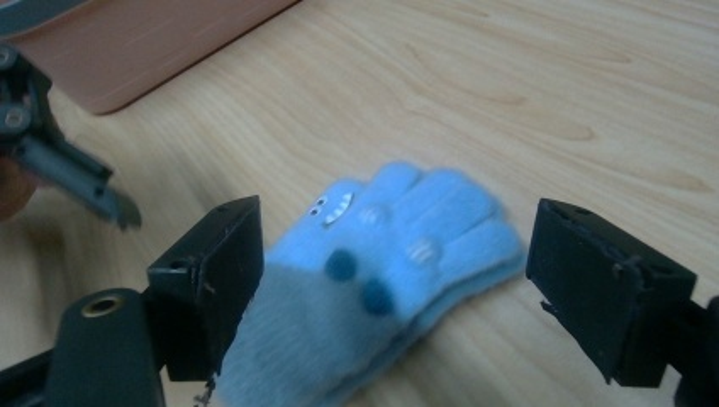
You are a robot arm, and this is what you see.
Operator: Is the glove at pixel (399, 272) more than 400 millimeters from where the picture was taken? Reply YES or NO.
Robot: NO
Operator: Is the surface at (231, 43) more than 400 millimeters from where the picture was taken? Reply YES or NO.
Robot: NO
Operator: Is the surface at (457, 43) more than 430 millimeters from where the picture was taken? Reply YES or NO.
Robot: NO
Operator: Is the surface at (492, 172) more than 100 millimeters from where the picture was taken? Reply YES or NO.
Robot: YES
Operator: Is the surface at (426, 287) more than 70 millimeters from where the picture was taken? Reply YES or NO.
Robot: YES
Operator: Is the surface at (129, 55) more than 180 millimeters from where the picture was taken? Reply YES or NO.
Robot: YES
